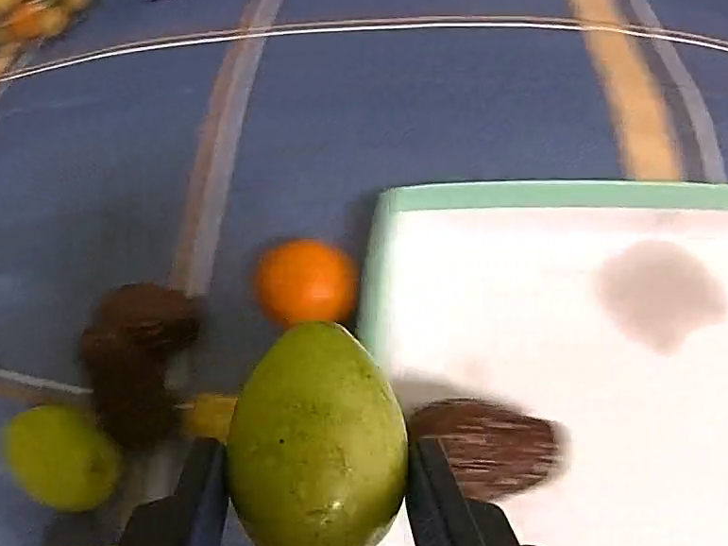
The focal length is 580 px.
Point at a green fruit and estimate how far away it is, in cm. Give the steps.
Pixel: (315, 430)
Endpoints: (227, 444), (405, 444)
Apparent size = 405 - 227 = 178 px
True size ≈ 3.5 cm
Distance = focal length · true size / apparent size = 580 · 3.5 / 178 = 11.4 cm
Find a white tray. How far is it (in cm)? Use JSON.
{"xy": [672, 323], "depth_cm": 19.5}
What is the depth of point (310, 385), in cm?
11.1
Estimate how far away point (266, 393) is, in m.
0.114
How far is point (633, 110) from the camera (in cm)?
23.9
